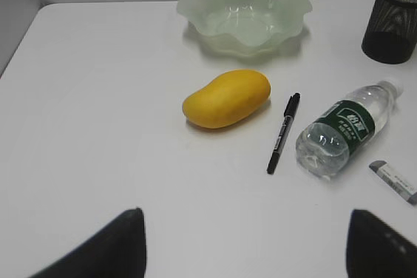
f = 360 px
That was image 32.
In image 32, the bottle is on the right.
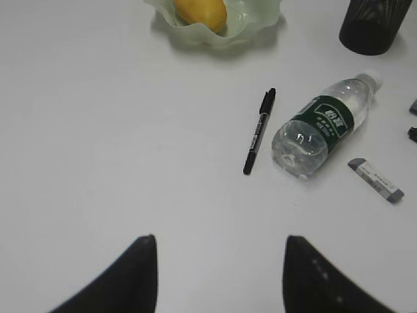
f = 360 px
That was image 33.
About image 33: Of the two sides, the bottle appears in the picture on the right.
